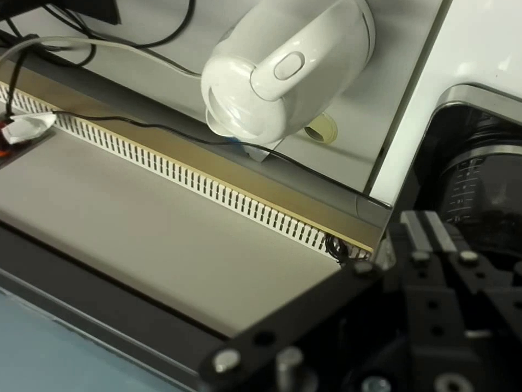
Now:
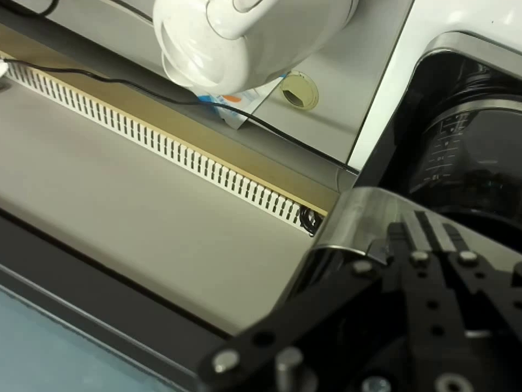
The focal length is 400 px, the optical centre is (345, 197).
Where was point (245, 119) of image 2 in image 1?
[268, 153]
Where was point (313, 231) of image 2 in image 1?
[339, 258]
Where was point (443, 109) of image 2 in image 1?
[458, 152]
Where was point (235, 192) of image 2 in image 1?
[262, 222]
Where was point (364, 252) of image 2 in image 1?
hidden
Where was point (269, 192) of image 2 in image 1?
[296, 222]
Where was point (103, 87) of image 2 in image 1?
[141, 131]
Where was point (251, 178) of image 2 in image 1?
[277, 209]
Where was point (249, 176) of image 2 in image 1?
[275, 206]
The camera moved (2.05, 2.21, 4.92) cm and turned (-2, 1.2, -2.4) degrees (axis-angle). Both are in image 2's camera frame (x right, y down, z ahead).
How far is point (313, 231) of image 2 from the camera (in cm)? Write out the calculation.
Same point in image 1: (339, 258)
Lens distortion: small
Without the rotation = (339, 258) rotated by (2, -1.2, 2.4) degrees = (328, 243)
Disparity in x = 328 - 313 = 15 px
Pixels from centre = 328 - 345 = -17 px
Depth = (focal length * move right - pixels from centre * move ahead) / disparity = (400 * 2.05 - (-17) * 4.92) / 15 = (820 - (-83.64)) / 15 = 903.64 / 15 = 60.2 cm
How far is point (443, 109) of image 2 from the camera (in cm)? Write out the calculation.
Same point in image 1: (458, 152)
Lens distortion: small
Without the rotation = (458, 152) rotated by (2, -1.2, 2.4) degrees = (452, 143)
Disparity in y = 143 - 109 = 34 px
Pixels from centre = 143 - 197 = -54 px
Depth = (focal length * move down - pixels from centre * move ahead) / disparity = (400 * 2.21 - (-54) * 4.92) / 34 = (884 - (-265.68)) / 34 = 1149.68 / 34 = 33.8 cm
